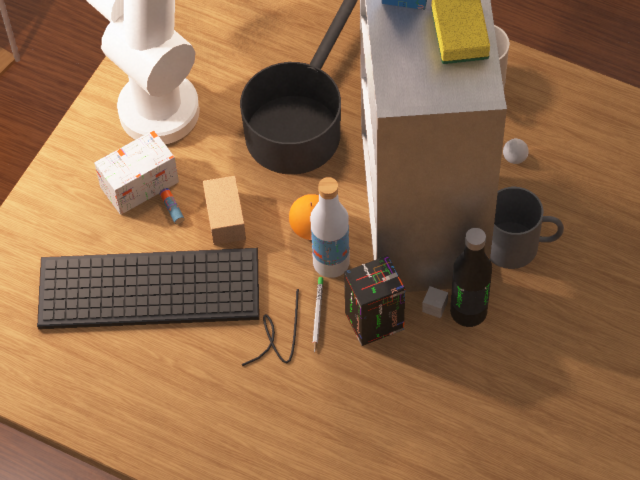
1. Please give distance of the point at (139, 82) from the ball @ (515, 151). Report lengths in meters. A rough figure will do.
0.6 m
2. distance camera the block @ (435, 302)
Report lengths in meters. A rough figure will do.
2.8 m
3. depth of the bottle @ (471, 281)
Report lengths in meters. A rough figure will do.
2.7 m
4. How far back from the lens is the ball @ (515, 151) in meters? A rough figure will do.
3.0 m
